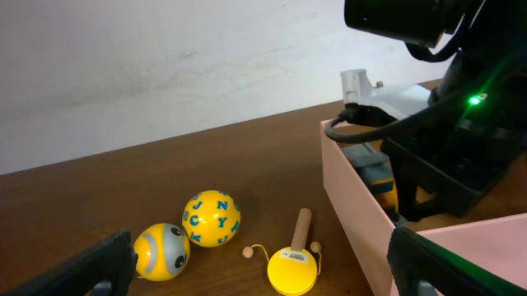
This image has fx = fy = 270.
Would a sideways shift to the camera's left take the gripper away from or toward the wooden handle near (305, 217)?
a: toward
b: away from
b

Is the statement 'the wooden handle near (305, 217) is to the left of the gripper, as the camera sees it' false or true?
a: true
b: false
b

